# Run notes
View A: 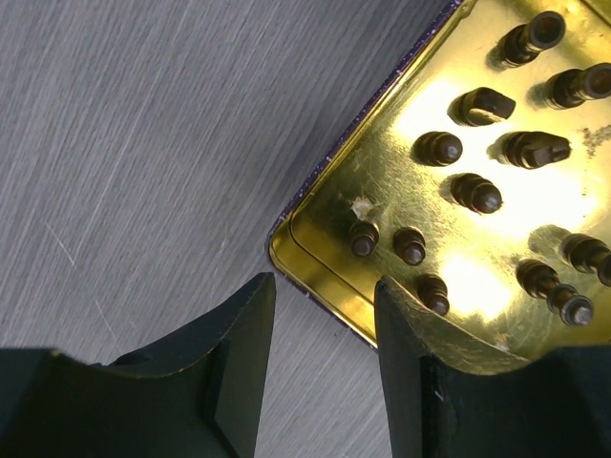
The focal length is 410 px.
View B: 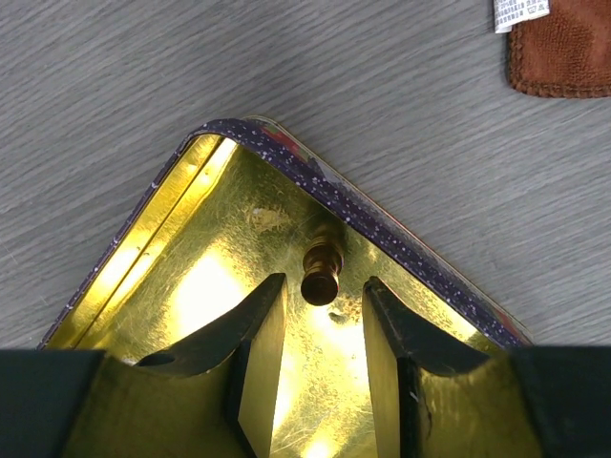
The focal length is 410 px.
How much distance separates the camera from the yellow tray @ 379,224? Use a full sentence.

The yellow tray @ 379,224 has a depth from the camera of 131 millimetres.

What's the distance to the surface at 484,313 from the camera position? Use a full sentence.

Along the camera's viewing axis, the surface at 484,313 is 135 millimetres out.

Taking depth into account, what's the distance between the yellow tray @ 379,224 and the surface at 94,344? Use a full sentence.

The segment joining the yellow tray @ 379,224 and the surface at 94,344 has a length of 156 millimetres.

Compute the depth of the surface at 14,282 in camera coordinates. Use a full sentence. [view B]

Relative to the camera, the surface at 14,282 sits at a depth of 200 millimetres.

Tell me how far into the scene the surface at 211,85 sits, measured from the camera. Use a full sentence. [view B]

The distance between the camera and the surface at 211,85 comes out to 166 millimetres.

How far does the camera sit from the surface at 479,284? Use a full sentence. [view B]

Measured from the camera, the surface at 479,284 is 178 millimetres away.

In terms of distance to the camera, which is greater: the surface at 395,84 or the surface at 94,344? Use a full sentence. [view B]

Of the surface at 395,84 and the surface at 94,344, the more distant from the viewpoint is the surface at 94,344.

